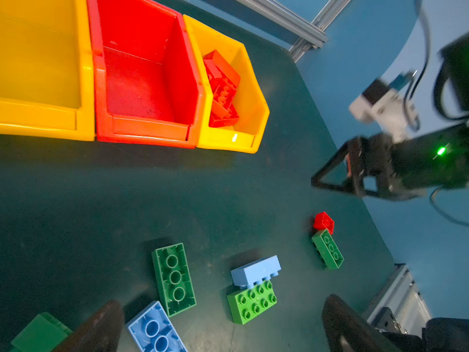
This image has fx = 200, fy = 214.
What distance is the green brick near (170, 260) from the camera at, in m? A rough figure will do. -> 0.22 metres.
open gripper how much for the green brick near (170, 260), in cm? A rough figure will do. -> 3 centimetres.
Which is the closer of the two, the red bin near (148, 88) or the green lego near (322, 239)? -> The red bin.
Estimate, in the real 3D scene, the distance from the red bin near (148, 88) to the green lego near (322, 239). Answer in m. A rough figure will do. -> 0.39 metres.
